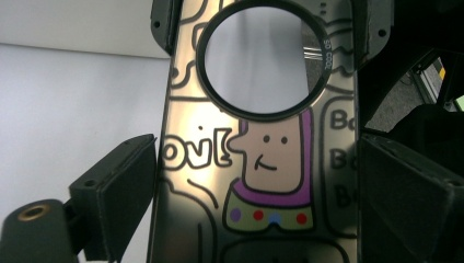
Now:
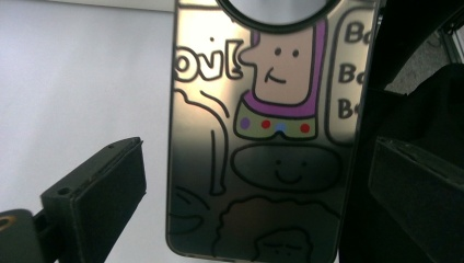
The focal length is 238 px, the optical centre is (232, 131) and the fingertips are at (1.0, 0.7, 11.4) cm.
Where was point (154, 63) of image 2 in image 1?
[145, 107]
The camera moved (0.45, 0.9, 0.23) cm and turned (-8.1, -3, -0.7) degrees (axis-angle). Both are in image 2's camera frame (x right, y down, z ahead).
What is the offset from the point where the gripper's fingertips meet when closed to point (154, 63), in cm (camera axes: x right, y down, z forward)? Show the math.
In image 1: (145, 107)
Lens distortion: small
With the camera's turn undone = (145, 107) rotated by (8.1, 3, 0.7) degrees = (157, 72)
Disparity in y = 72 − 63 = 9 px, too small to triangulate
Depth ≈ 22.9 cm
Right of the camera = (x − centre x) × depth ÷ focal length = (154 − 232) × 22.9 ÷ 238 = -7.5 cm
Down from the camera = (y − centre y) × depth ÷ focal length = (63 − 131) × 22.9 ÷ 238 = -6.5 cm
From the fingertips = (right, down, depth) − fingertips = (-7.5, -6.5, 22.9) − (1.0, 0.7, 11.4) = (-8.5, -7.2, 11.5) cm
Would closing now pinch that exact spot? no
